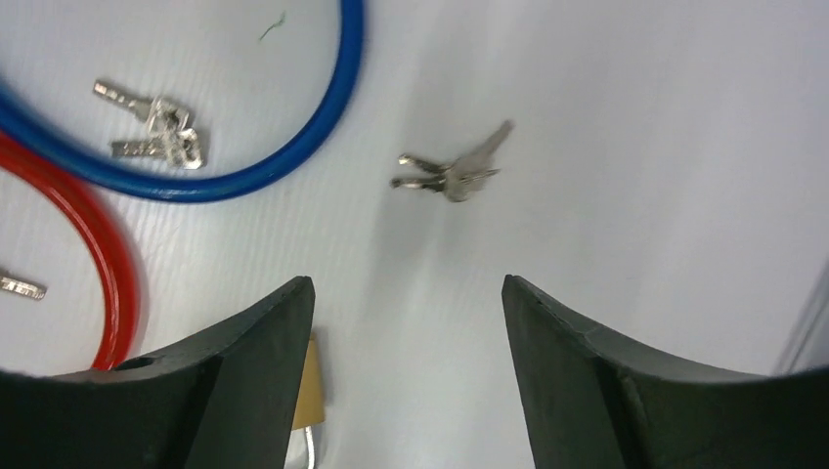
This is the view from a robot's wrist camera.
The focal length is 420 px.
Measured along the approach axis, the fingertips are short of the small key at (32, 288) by 26 mm.
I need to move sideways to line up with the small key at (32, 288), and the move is 181 mm left.
